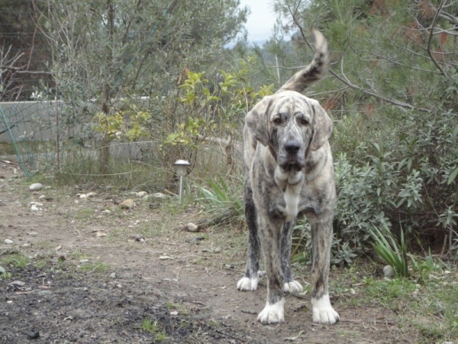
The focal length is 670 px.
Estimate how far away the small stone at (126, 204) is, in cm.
760.5
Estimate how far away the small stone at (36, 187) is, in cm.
863.3
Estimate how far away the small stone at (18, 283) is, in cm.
451.2
